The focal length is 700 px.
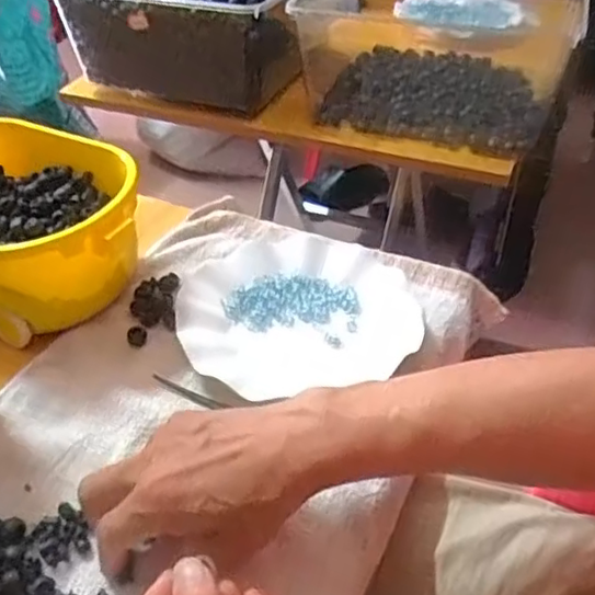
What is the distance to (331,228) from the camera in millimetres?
1483

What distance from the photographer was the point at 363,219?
1.441 m

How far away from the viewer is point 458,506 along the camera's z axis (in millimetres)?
493

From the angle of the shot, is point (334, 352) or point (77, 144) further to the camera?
point (77, 144)

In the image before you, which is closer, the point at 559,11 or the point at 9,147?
the point at 9,147

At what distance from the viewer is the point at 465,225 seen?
1369 mm

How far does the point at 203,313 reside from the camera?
558 millimetres

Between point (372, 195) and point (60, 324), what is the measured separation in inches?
37.20

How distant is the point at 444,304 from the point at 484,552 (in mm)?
204

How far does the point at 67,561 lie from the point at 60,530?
2.1 centimetres

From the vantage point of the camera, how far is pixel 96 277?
526 millimetres

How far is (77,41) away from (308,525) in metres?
0.710

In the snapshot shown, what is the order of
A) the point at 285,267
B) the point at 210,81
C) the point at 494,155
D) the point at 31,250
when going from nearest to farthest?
1. the point at 31,250
2. the point at 285,267
3. the point at 494,155
4. the point at 210,81

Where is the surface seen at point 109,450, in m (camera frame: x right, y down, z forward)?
(-0.128, 0.104, 0.467)

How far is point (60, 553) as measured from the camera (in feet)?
1.351

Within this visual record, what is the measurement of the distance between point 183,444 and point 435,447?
0.448ft

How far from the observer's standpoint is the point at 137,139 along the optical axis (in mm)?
1723

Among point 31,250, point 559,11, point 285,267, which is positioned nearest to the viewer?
point 31,250

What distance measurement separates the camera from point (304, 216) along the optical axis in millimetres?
1468

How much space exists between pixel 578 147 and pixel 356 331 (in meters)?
1.447

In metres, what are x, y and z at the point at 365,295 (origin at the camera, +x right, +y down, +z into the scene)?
(0.056, -0.002, 0.583)

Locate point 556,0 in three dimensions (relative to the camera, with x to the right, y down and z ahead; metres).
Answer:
(0.424, -0.488, 1.182)

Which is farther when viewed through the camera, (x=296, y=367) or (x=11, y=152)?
(x=11, y=152)
